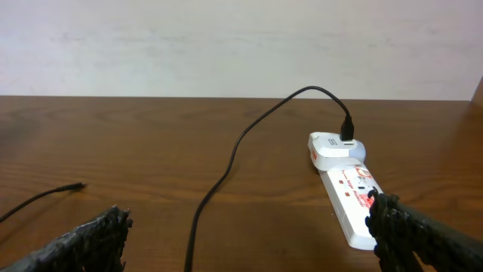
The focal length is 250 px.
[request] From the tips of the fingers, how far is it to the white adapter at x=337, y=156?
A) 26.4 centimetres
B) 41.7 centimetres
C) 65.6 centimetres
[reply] A) 26.4 centimetres
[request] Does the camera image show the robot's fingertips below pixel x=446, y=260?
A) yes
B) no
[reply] B) no
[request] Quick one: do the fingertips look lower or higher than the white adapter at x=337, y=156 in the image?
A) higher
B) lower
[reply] B) lower
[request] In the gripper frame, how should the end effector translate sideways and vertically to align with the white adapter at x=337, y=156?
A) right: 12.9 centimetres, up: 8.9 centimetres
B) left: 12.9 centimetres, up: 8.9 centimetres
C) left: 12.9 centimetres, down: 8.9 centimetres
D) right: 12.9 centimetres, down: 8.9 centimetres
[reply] D) right: 12.9 centimetres, down: 8.9 centimetres
